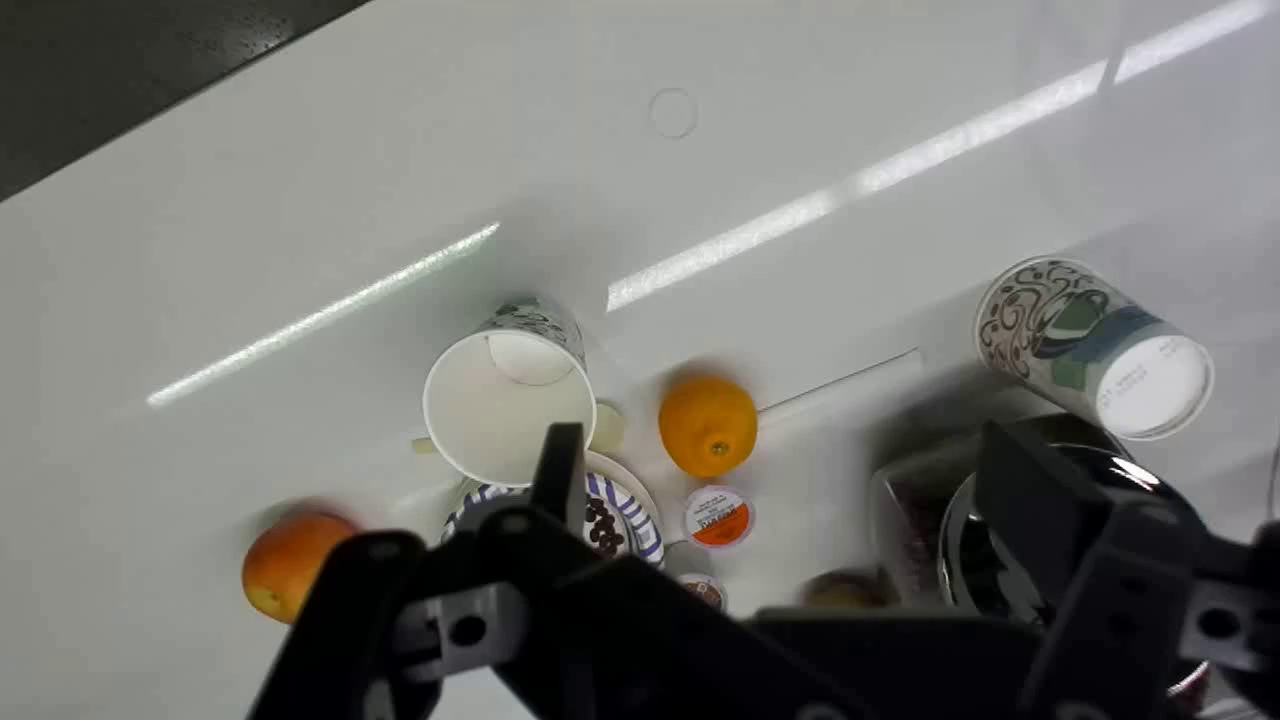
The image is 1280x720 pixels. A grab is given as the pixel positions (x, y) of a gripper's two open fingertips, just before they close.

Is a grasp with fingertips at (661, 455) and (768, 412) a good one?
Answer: Yes

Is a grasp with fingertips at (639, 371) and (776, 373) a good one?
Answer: No

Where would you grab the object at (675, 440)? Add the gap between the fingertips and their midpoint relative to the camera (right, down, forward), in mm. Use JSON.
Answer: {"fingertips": [[643, 433], [772, 409]], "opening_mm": 82, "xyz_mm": [40, 36, 463]}

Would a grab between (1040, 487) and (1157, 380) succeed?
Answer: No

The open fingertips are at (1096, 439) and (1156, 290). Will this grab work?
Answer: Yes

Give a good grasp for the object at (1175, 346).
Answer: [[1058, 425], [1166, 298]]

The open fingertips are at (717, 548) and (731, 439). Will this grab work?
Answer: No

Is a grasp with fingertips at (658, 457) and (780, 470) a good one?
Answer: No

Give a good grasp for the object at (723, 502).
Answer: [[664, 503], [763, 487]]

